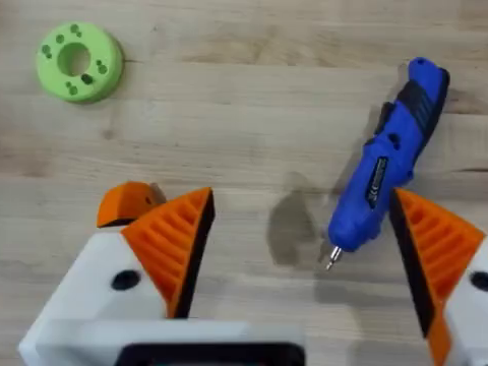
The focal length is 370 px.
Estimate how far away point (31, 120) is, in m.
0.418
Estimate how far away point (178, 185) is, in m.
0.405
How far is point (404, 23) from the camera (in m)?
0.402
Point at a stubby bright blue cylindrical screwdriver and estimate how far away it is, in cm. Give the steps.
Position in the image: (387, 178)
Opposite edges: (345, 251), (433, 64)
Size in pixels = √((433 − 345)² + (251 − 64)²) = 207 px
Physical size ≈ 20.2 cm
Distance = focal length × physical size / size in pixels = 370 × 20.2 / 207 = 36.1 cm
